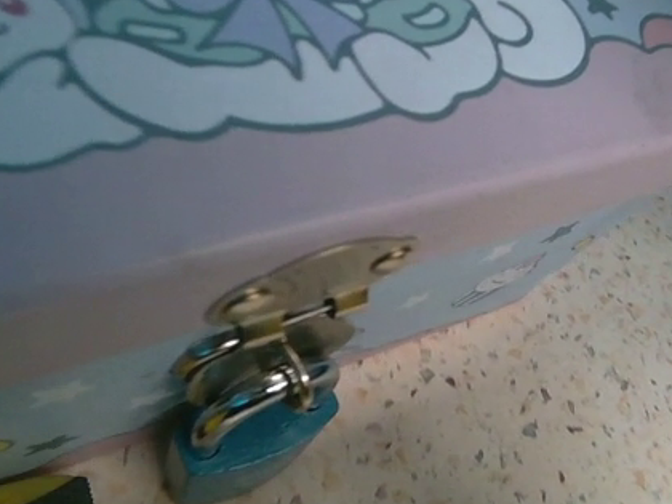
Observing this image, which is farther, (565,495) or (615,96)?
(565,495)

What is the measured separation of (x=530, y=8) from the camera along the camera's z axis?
0.081 m

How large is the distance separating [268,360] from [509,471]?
0.070m

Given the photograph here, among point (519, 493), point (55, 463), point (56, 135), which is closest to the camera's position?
point (56, 135)

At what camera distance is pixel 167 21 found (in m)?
0.066

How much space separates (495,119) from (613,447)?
3.95 inches

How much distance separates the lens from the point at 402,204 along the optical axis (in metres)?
0.064

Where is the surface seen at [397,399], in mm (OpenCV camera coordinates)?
(13, 30, 127)

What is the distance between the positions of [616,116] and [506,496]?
82 millimetres

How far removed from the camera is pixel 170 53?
6.5 cm

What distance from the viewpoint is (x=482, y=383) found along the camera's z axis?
13.4cm

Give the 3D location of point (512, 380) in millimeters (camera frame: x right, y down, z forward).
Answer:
(40, 29, 137)

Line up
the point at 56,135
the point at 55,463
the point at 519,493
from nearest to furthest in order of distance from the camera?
the point at 56,135 < the point at 55,463 < the point at 519,493

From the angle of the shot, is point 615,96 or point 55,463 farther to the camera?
point 55,463

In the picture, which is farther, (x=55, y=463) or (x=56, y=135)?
(x=55, y=463)

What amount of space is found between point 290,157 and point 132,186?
15mm

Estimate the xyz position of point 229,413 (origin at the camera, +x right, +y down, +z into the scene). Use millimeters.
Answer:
(-14, 22, 86)

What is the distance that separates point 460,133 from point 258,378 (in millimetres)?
42

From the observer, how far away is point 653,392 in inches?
5.81

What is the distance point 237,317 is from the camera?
0.073m

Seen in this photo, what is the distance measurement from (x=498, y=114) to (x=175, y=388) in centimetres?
5.7

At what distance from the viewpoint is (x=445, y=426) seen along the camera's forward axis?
0.416 feet

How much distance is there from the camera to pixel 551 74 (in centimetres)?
7.6
